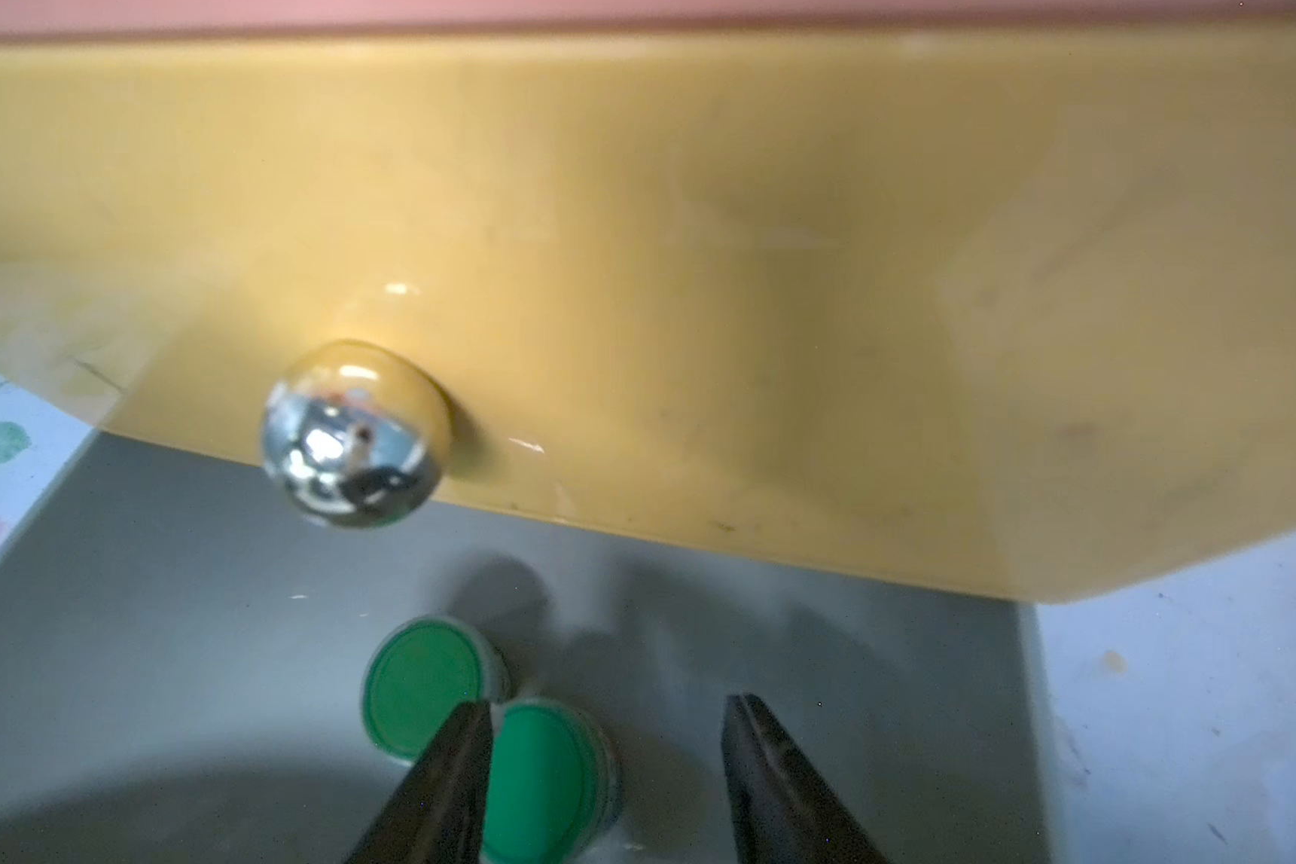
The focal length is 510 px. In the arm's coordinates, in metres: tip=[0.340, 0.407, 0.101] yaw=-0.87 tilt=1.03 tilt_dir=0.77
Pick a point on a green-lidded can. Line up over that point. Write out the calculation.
Green-lidded can: at (437, 664)
Spot straight below the gripper: (612, 732)
Error right in the picture ≈ -0.044 m
Error up in the picture ≈ 0.013 m
Picture right, in the arm's axes = (cos(yaw), sin(yaw)) = (cos(-0.87), sin(-0.87)) = (0.645, -0.764)
Picture up, in the arm's axes = (-sin(yaw), cos(yaw)) = (0.764, 0.645)
Move = error right · picture right + error up · picture up = -0.044 · (0.645, -0.764) + 0.013 · (0.764, 0.645) = (-0.018, 0.042) m
Goal = tip + move = (0.340, 0.407) + (-0.018, 0.042) = (0.322, 0.449) m
Distance to move = √((-0.018)² + 0.042²) = 0.046 m
Lined up already (within 0.02 m)? 0.046 ≥ 0.02, so no
